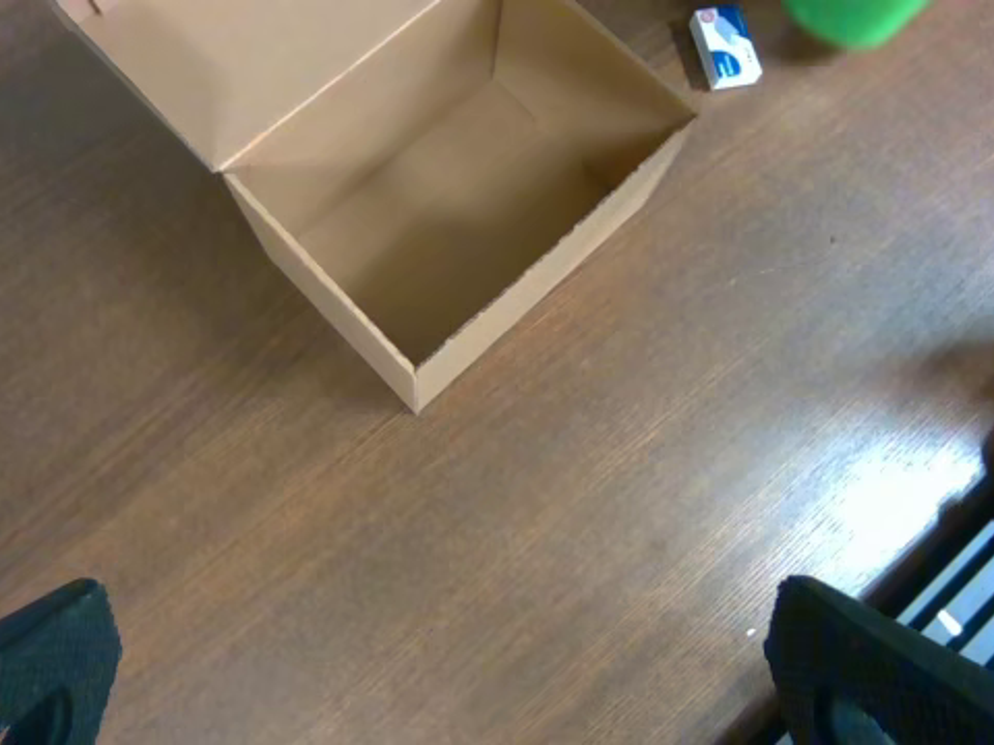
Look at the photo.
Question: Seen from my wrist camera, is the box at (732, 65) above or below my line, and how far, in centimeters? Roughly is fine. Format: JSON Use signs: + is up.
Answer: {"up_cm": 6}

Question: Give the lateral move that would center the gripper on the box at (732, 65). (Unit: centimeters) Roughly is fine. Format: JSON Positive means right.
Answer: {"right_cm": 18}

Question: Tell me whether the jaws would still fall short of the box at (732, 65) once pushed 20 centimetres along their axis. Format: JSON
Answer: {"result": true}

